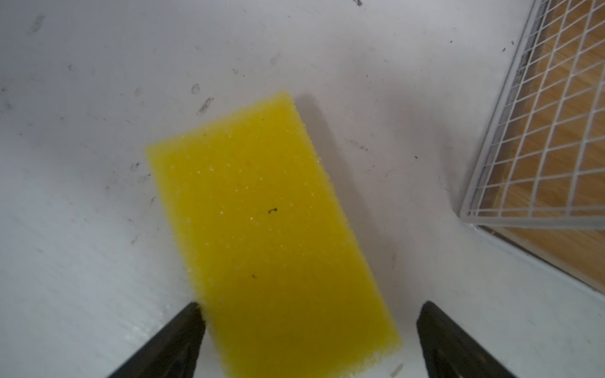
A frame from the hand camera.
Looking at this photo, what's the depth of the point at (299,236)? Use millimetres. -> ~98 millimetres
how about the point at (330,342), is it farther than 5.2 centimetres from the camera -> yes
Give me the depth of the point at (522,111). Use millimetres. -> ~121 millimetres
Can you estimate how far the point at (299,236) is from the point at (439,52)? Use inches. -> ~5.3 inches
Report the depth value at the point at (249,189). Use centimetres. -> ~9.9 centimetres
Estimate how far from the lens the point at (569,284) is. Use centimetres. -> ~12.5 centimetres
